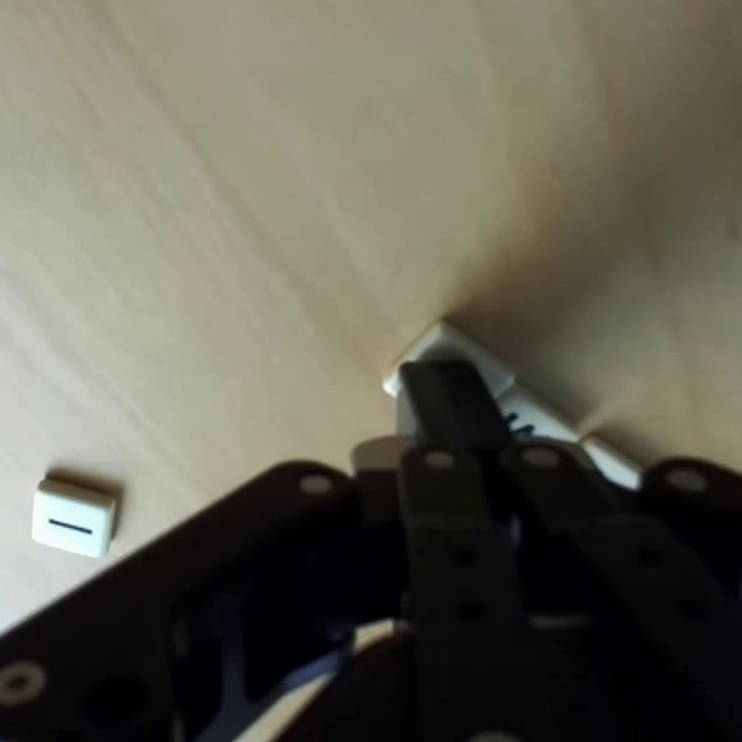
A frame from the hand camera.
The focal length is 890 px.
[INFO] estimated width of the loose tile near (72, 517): 0.8 in.
